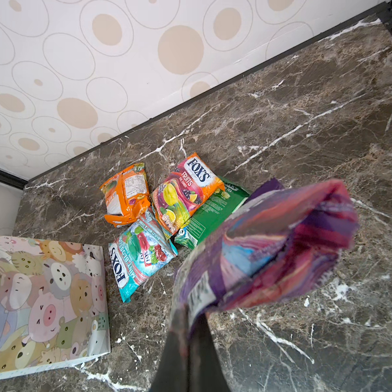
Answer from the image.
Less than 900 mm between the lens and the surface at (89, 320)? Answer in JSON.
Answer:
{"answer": true}
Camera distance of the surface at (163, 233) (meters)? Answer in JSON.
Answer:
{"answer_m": 0.432}
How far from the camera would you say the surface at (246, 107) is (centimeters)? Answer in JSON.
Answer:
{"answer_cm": 48.3}
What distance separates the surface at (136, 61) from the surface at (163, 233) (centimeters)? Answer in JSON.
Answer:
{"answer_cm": 37.8}
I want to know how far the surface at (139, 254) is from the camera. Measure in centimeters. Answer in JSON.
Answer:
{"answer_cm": 42.9}
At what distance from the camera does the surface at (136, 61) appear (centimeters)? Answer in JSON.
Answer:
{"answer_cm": 50.5}
